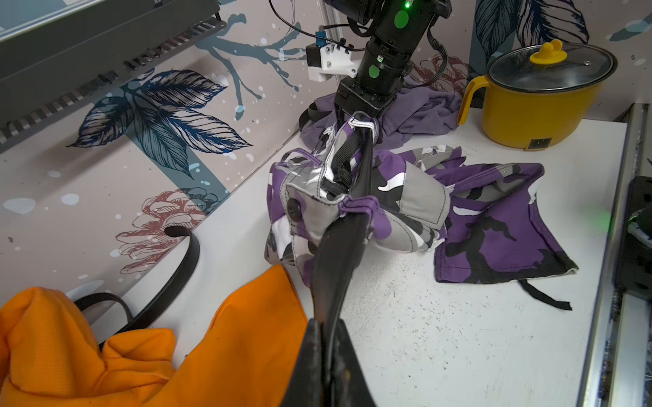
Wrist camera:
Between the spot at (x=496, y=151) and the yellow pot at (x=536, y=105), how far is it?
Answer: About 4.1 in.
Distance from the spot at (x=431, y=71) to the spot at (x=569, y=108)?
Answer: About 13.9 in.
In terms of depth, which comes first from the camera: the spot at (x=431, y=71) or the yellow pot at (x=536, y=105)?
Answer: The yellow pot at (x=536, y=105).
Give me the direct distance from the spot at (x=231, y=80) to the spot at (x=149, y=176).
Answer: About 12.0 in.
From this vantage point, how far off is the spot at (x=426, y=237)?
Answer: About 11.4 in.
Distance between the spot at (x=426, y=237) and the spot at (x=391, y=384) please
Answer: About 7.2 in.
